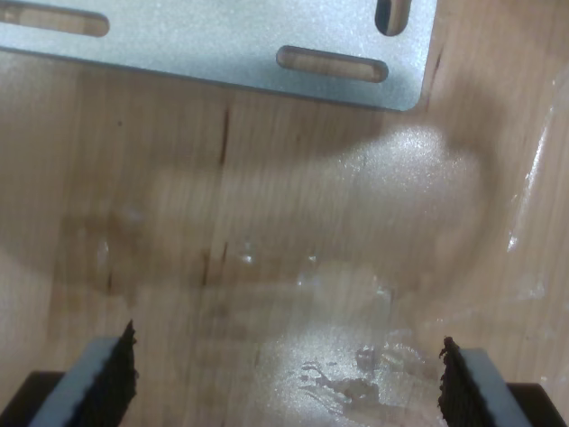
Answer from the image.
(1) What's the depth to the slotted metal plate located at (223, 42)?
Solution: Around 0.152 meters
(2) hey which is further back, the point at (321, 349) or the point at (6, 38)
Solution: The point at (321, 349)
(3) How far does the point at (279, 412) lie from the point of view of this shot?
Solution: Around 0.176 meters
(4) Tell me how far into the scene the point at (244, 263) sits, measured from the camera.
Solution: Around 0.167 meters
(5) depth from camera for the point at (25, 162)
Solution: Around 0.159 meters
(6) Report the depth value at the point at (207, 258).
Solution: Around 0.166 meters
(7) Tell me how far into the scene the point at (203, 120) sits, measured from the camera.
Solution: Around 0.159 meters
